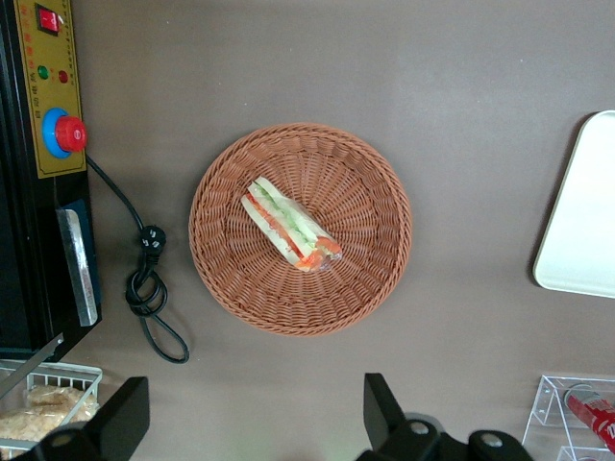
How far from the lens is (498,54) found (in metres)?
0.489

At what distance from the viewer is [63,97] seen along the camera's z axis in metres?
0.449

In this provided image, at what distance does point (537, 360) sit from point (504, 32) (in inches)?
19.87

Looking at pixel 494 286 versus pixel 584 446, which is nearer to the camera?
pixel 494 286

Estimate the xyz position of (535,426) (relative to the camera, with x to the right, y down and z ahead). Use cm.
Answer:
(39.3, 33.5, 64.6)

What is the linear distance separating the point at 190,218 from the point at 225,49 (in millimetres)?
225

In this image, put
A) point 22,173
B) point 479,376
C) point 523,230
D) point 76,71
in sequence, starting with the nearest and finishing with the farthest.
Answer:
point 22,173, point 76,71, point 523,230, point 479,376

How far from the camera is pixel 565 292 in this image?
58.1 cm

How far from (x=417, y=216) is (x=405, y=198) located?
70mm

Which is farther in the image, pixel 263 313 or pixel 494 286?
pixel 494 286

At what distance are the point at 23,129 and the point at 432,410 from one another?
27.56 inches

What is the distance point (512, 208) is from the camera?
0.545m

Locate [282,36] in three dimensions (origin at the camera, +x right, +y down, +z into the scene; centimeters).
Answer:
(-3.6, -25.7, 47.9)

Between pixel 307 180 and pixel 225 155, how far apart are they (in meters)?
0.115

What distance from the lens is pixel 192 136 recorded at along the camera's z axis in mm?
509

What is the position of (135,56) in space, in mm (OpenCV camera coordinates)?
(-227, -233, 482)

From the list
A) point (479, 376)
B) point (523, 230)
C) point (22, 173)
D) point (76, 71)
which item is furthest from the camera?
point (479, 376)

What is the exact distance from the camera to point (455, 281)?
0.573m

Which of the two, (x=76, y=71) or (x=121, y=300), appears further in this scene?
(x=121, y=300)

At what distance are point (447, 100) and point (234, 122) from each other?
0.290 metres

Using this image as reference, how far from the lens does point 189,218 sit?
1.606ft

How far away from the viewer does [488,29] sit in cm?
48.1

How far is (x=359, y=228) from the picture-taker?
1.739 feet
